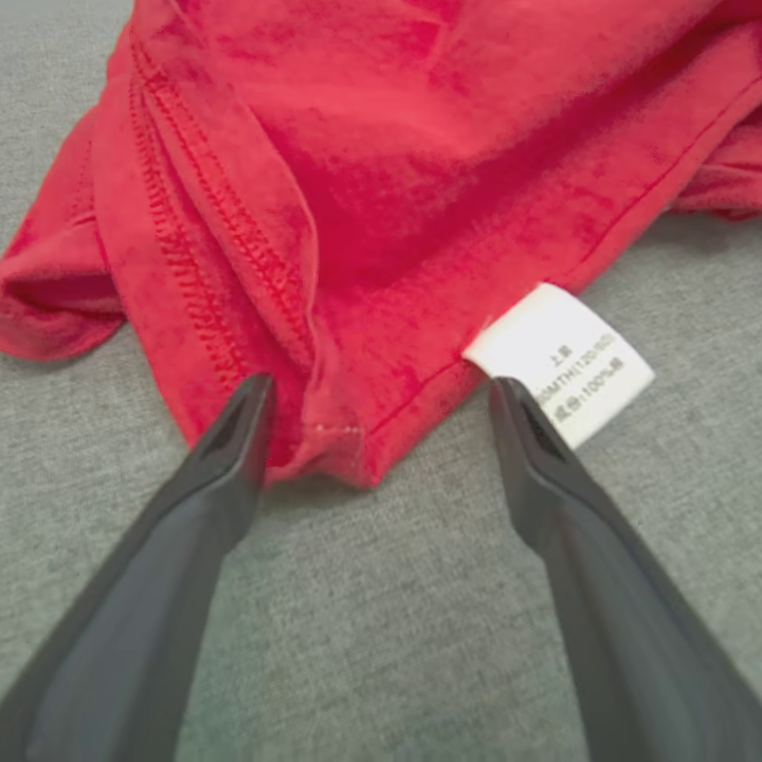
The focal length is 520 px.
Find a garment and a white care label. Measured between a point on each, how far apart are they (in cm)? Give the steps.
Garment: pixel (346, 165), depth ≈ 11.3 cm
White care label: pixel (548, 345), depth ≈ 10.4 cm
Offset in the image plane ≈ 5.7 cm
Depth offset = 11.3 − 10.4 = 0.9 cm
Distance = √(offset in the image plane² + depth offset²) = √(5.7² + 0.9²) = 5.8 cm
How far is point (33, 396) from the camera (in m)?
0.110
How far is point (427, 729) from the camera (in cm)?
8.6
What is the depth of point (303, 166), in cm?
11.3
